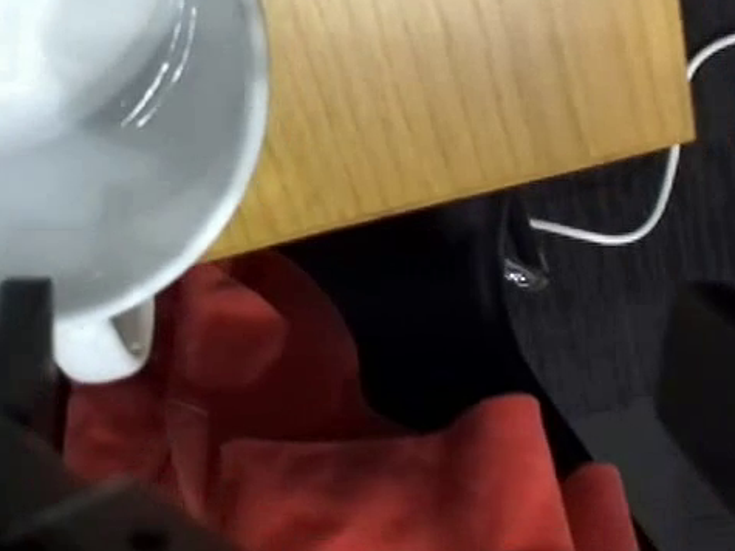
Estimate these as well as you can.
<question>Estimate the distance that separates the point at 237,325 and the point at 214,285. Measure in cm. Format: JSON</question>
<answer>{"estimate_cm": 2.3}</answer>
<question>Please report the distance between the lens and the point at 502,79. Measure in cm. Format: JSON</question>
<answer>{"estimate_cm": 31.8}</answer>
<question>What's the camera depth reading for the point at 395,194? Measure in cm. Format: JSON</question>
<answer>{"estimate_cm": 33.2}</answer>
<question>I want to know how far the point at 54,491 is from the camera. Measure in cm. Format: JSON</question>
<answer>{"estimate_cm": 10.0}</answer>
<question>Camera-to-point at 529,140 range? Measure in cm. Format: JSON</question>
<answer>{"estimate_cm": 32.9}</answer>
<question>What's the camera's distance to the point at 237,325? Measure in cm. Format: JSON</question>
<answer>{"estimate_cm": 56.5}</answer>
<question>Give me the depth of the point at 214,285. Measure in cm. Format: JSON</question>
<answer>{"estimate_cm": 56.9}</answer>
